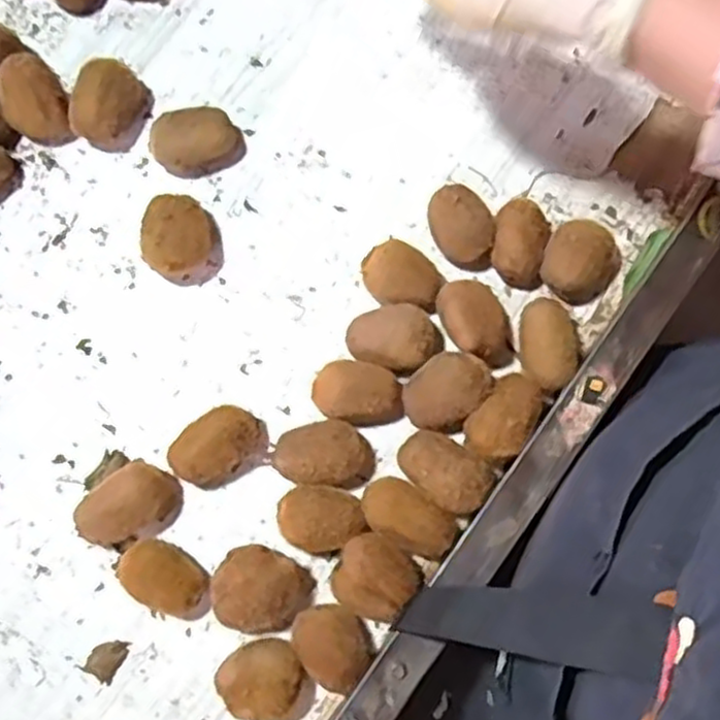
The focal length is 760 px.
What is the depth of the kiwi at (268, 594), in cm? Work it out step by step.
Endpoints: (210, 587), (314, 587)
True size ≈ 6.8 cm
Apparent size = 314 - 210 = 104 px
Depth = focal length · true size / apparent size = 760 · 6.8 / 104 = 49.7 cm
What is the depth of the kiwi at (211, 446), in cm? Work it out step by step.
Endpoints: (175, 475), (262, 421)
True size ≈ 6.9 cm
Apparent size = √((262 - 175)² + (475 - 421)²) = 102 px
Depth = focal length · true size / apparent size = 760 · 6.9 / 102 = 51.4 cm
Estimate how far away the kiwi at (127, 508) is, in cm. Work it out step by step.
Endpoints: (80, 536), (176, 478)
True size ≈ 7.5 cm
Apparent size = √((176 - 80)² + (536 - 478)²) = 112 px
Depth = focal length · true size / apparent size = 760 · 7.5 / 112 = 50.9 cm
